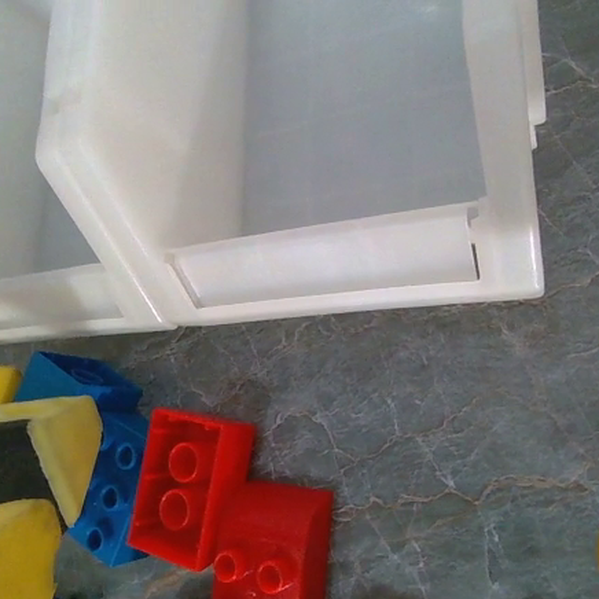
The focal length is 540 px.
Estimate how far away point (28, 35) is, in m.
0.266
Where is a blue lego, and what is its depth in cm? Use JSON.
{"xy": [52, 377], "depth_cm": 20.8}
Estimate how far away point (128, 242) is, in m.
0.163
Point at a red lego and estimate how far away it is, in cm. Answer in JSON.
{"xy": [195, 460], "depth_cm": 18.1}
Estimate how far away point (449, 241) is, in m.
0.136
